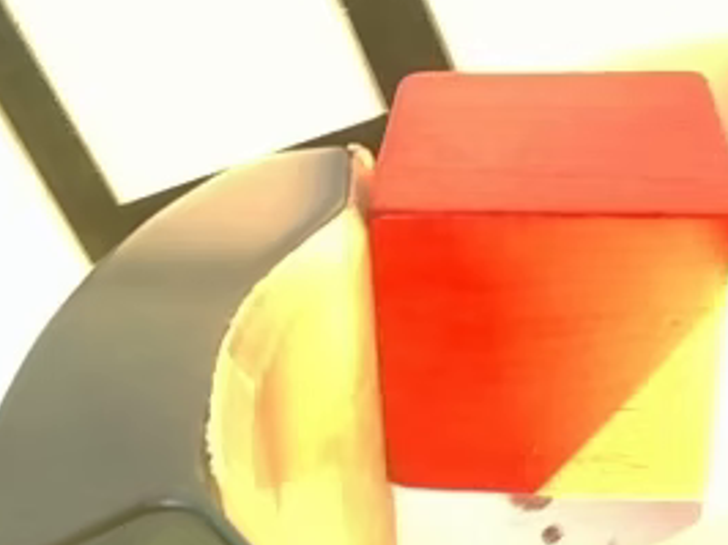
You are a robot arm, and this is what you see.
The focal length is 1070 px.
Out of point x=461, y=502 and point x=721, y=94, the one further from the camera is point x=461, y=502.
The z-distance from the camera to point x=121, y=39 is 210 millimetres.
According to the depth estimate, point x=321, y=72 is 204 millimetres from the camera.
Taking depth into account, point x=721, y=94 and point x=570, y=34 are 29 millimetres apart.
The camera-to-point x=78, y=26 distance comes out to 211 millimetres.
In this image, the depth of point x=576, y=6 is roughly 187 millimetres.
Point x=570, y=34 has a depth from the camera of 189 millimetres.
